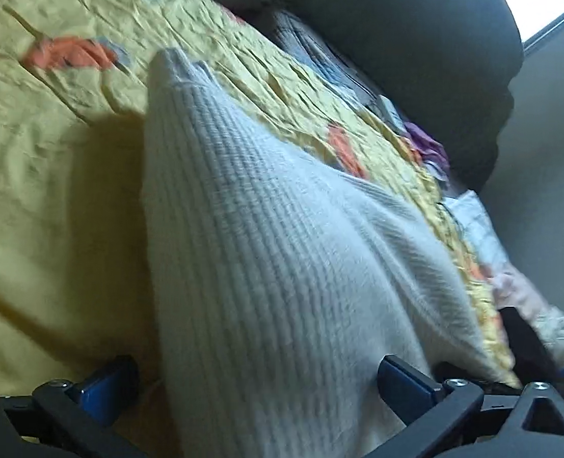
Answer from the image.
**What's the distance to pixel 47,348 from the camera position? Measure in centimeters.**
11.7

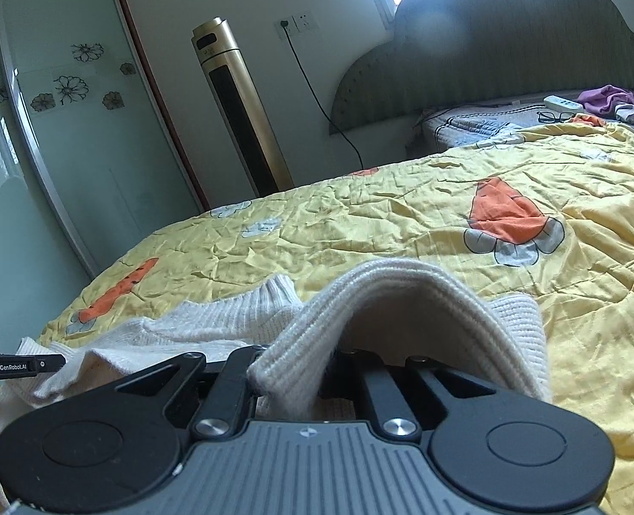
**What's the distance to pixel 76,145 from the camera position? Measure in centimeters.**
86.2

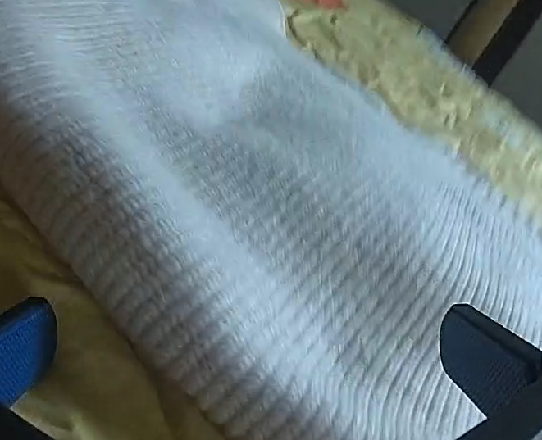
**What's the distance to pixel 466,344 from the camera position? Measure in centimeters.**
12.4

